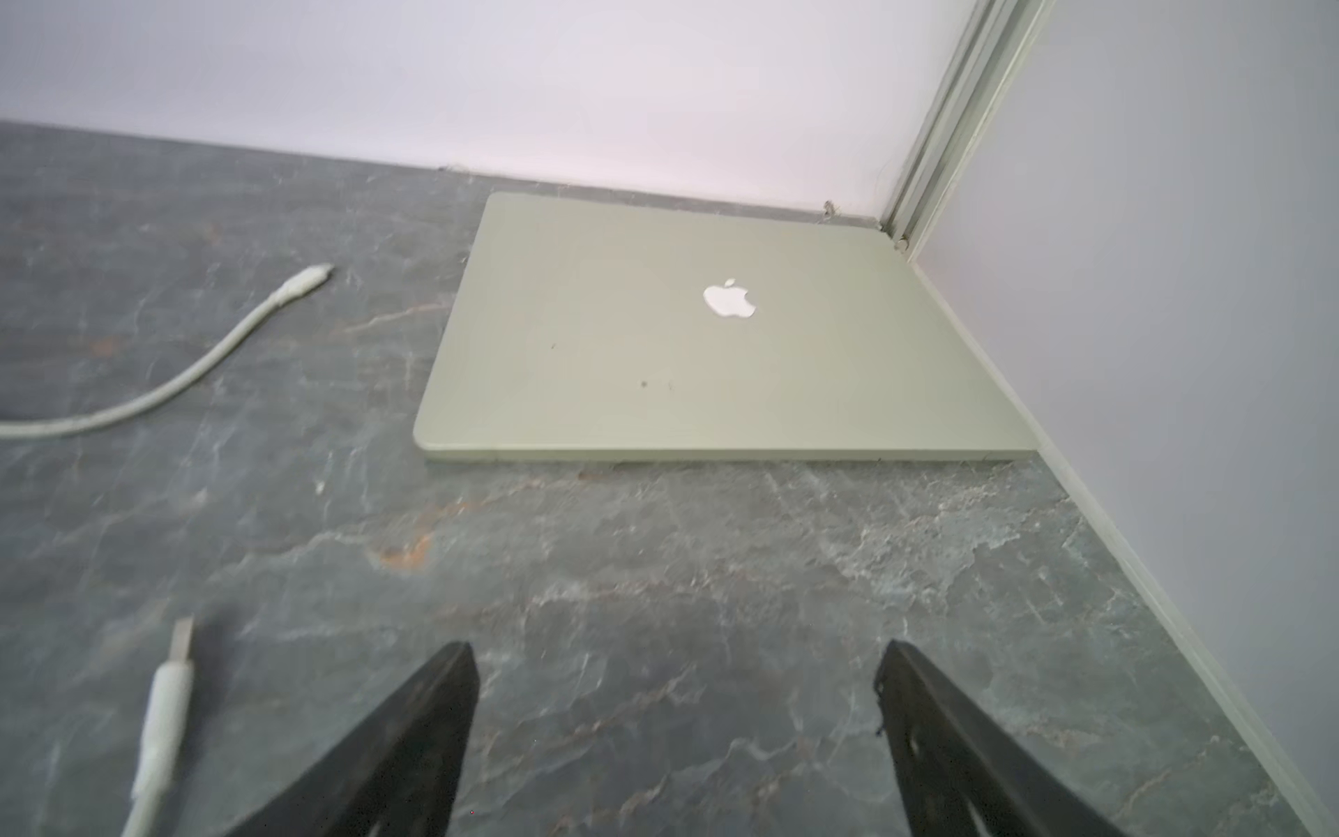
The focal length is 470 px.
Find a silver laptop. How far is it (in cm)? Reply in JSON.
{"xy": [648, 333], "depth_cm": 25.5}
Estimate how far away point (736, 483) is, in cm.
20.6
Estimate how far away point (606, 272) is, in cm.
29.0
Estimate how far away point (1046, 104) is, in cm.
33.5
